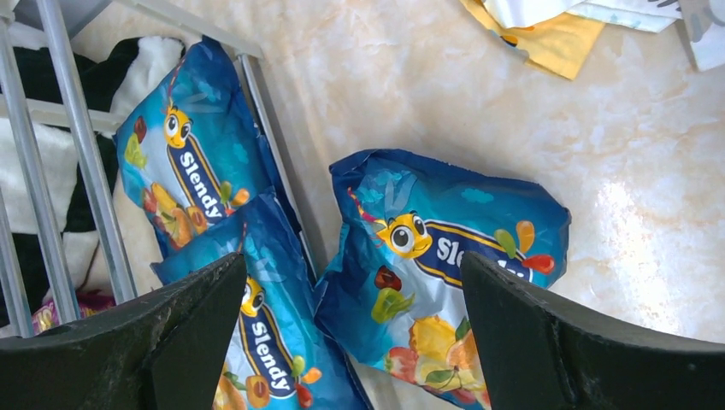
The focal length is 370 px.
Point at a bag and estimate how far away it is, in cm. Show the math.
Position in the image: (429, 211)
Edges: (406, 381), (460, 169)
Span in the image = sqrt((460 - 406)**2 + (381 - 169)**2) = 219 px
Physical span ~ 15.4 cm
Depth = focal length * physical span / span in the image = 370 * 15.4 / 219 = 26.0 cm
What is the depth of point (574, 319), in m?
0.080
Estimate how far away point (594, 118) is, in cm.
25.3
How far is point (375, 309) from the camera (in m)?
0.299
